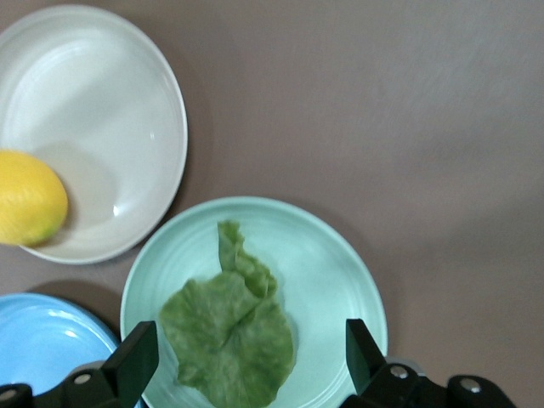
The straight-line distance between the lettuce @ 229,337 and point 210,150 is 0.14 metres.
The straight-line distance between point 434,263 and point 193,180 is 0.19 metres.
The lettuce @ 229,337 lies at roughly 0.25 metres from the camera.
The distance from the camera to point 468,205 is 0.23 metres.
